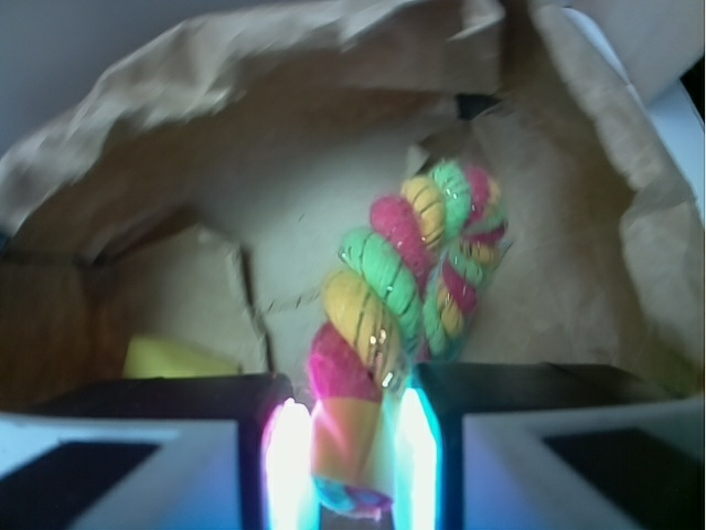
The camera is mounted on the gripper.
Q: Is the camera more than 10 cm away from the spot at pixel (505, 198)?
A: Yes
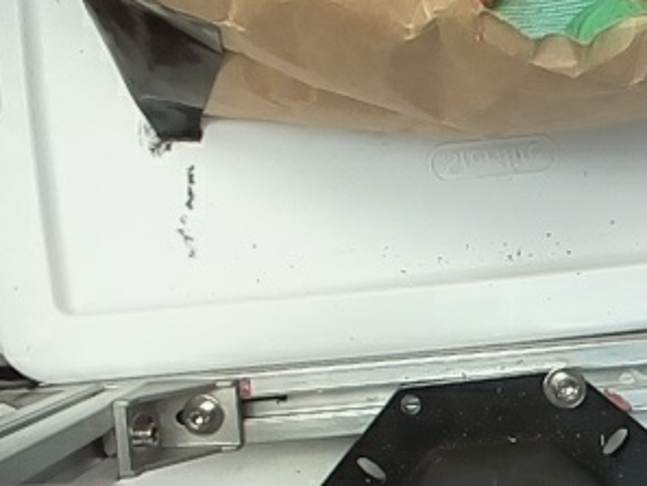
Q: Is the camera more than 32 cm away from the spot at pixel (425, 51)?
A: No
